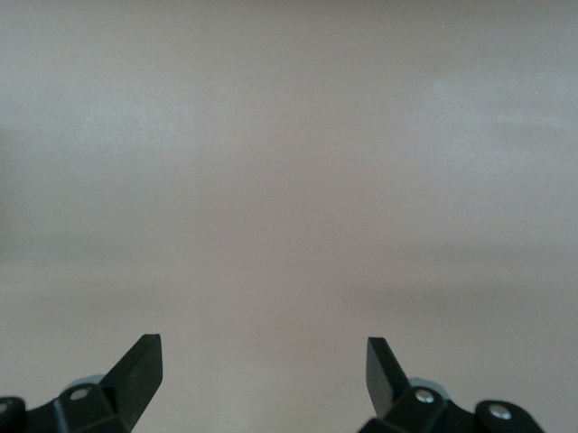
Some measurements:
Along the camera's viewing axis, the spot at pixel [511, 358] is 56.3cm out.
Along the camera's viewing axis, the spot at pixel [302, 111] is 52.7cm out.
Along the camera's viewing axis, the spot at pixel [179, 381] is 58.2cm out.
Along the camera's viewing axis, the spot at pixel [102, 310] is 57.1cm out.
